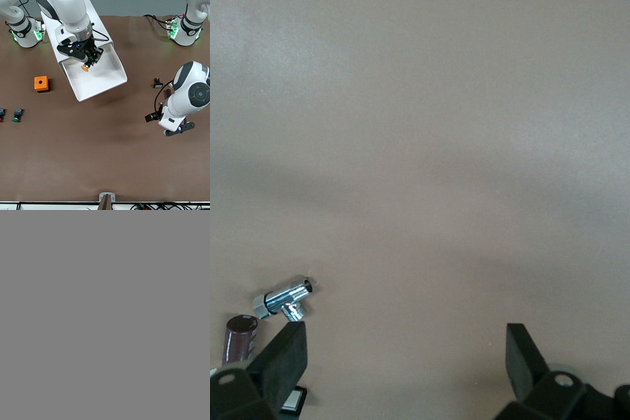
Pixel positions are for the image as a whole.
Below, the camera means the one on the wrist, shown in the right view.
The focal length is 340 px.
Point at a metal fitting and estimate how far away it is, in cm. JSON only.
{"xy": [284, 299], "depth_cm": 34.1}
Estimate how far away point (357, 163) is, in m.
0.326
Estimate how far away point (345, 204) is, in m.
0.336
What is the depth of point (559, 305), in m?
0.381
